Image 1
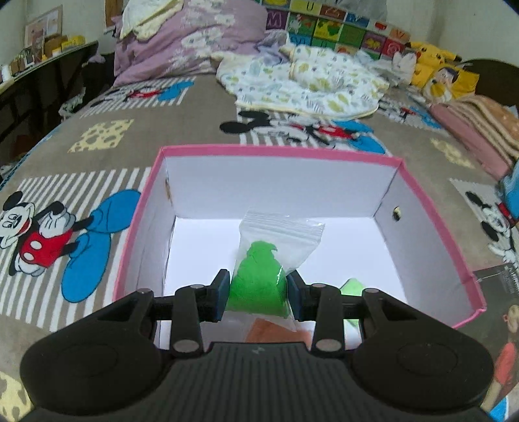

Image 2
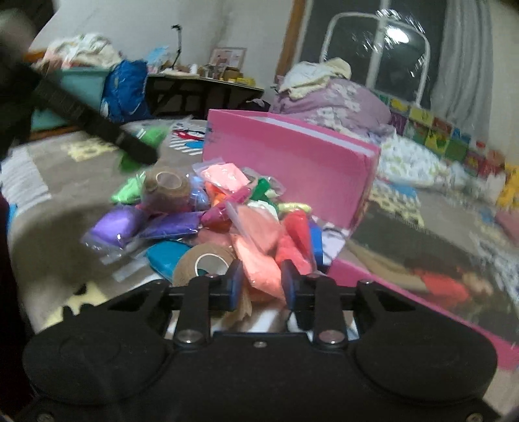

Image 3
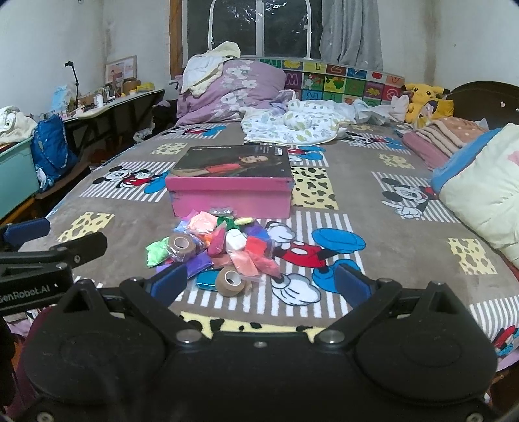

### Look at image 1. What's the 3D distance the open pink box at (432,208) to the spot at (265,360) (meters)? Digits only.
0.243

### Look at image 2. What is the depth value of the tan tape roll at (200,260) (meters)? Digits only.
0.171

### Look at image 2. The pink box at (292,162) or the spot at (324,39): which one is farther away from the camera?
spot at (324,39)

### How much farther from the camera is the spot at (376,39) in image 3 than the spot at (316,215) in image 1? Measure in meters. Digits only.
1.107

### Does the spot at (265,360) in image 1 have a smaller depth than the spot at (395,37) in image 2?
yes

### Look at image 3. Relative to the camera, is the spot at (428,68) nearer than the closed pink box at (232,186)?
no

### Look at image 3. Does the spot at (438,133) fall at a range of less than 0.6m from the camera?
no

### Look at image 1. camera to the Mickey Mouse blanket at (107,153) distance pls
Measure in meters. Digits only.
0.420

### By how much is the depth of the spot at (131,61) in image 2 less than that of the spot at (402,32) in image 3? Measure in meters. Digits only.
0.344

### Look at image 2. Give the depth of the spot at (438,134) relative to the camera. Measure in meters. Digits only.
1.339

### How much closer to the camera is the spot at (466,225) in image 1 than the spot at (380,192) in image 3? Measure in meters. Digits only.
0.342

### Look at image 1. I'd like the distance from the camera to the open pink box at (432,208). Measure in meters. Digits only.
0.208

